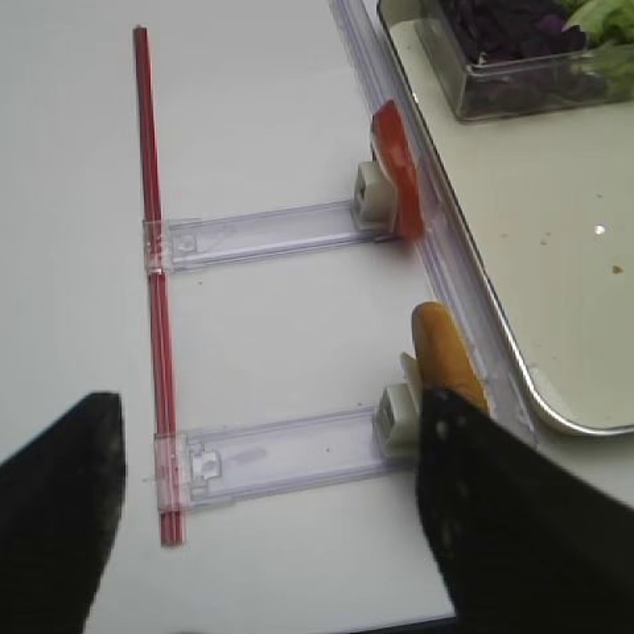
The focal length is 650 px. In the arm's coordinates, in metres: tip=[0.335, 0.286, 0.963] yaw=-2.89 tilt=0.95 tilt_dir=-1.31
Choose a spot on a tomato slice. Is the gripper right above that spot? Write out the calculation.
Tomato slice: at (390, 141)
Spot straight below the gripper: (271, 598)
Offset right in the picture ≈ 0.068 m
Offset up in the picture ≈ 0.222 m
Picture right, in the arm's axes = (cos(yaw), sin(yaw)) = (cos(-2.89), sin(-2.89)) = (-0.969, -0.249)
Picture up, in the arm's axes = (-sin(yaw), cos(yaw)) = (0.249, -0.969)
Move = offset right × picture right + offset up × picture up = 0.068 × (-0.969, -0.249) + 0.222 × (0.249, -0.969) = (-0.011, -0.232) m
Target = tip + move = (0.335, 0.286) + (-0.011, -0.232) = (0.324, 0.054) m
Length of the move = √((-0.011)² + (-0.232)²) = 0.232 m
Lined up (within 0.02 m)? 0.232 ≥ 0.02, so no
